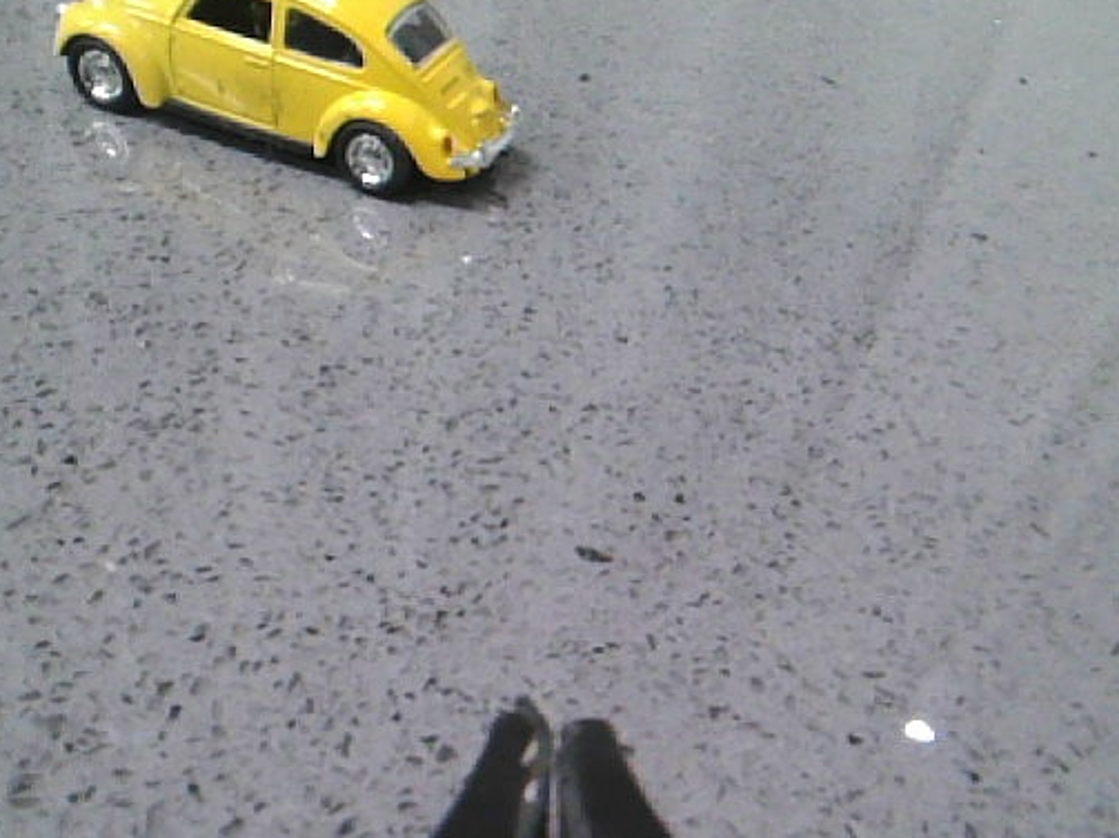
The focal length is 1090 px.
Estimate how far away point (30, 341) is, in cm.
19.7
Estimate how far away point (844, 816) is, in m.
0.15
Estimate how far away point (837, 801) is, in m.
0.15
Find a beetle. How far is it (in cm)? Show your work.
Position in the image: (279, 72)
Edges: (76, 90), (501, 90)
Size in pixels = 501 - 76 = 425 px
Physical size ≈ 10.3 cm
Depth = focal length · physical size / size in pixels = 1090 · 10.3 / 425 = 26.4 cm
